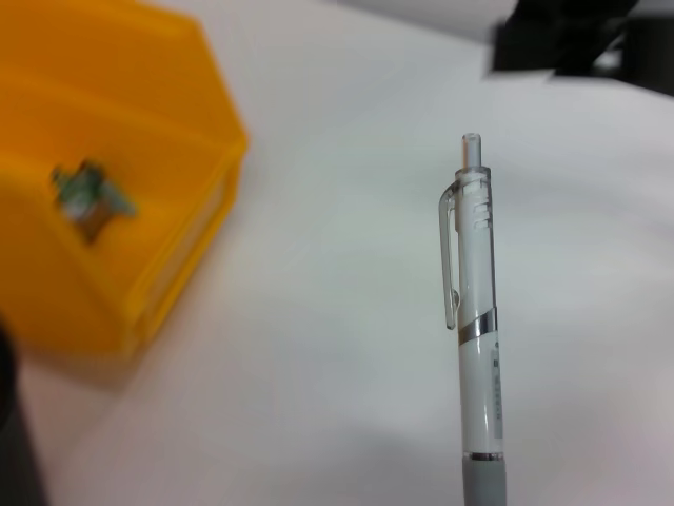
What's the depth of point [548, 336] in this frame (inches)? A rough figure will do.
15in
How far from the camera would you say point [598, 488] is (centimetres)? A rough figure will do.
32cm
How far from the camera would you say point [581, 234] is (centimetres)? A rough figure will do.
46cm
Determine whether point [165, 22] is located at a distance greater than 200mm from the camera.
yes
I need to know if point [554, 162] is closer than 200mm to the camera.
no
